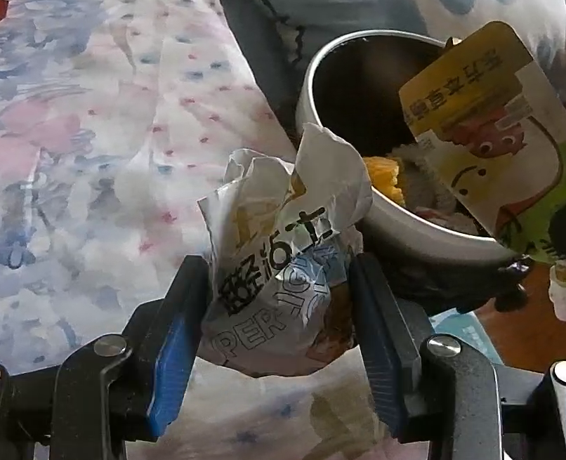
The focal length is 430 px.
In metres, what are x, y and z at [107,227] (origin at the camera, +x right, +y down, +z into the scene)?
(-0.087, 0.001, 0.205)

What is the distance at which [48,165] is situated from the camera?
21.8cm

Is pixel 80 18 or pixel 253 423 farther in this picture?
pixel 80 18

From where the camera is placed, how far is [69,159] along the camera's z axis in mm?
222

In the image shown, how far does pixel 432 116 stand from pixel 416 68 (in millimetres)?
245

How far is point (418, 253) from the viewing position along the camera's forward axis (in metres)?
0.23

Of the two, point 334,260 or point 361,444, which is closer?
point 334,260

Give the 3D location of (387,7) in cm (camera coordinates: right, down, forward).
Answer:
(10.0, -20.6, 36.0)

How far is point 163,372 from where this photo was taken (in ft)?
0.26

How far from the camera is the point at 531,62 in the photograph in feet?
0.35

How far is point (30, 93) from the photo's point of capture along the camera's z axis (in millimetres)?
244

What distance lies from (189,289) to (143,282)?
99mm

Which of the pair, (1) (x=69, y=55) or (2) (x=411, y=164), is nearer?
(1) (x=69, y=55)

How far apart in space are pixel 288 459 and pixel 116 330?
0.300ft

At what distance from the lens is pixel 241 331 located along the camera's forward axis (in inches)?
4.23

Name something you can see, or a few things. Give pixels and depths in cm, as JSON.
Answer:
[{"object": "white round trash bin", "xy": [437, 246], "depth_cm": 22.4}, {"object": "pouch", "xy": [494, 123], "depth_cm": 12.5}, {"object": "crumpled white snack bag", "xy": [283, 250], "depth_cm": 10.2}]

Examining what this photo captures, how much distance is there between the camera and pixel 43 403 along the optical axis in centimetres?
6.8
